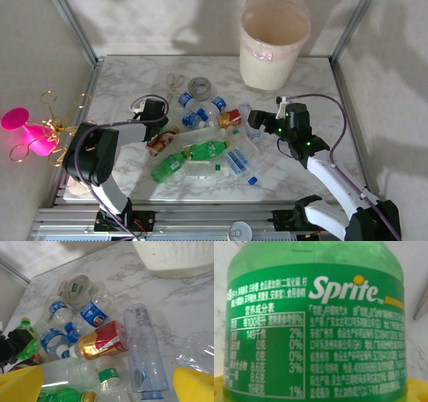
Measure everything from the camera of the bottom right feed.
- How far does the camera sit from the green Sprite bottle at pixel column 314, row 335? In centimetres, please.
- Its depth is about 5.5 cm.
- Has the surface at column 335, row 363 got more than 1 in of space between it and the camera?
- Yes
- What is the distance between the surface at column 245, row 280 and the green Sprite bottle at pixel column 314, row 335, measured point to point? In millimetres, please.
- Close to 30 mm.
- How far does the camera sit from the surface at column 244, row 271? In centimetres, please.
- About 6.4 cm.
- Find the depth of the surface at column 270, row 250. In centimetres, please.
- Somewhere near 6.1 cm.
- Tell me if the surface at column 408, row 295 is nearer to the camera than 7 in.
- Yes
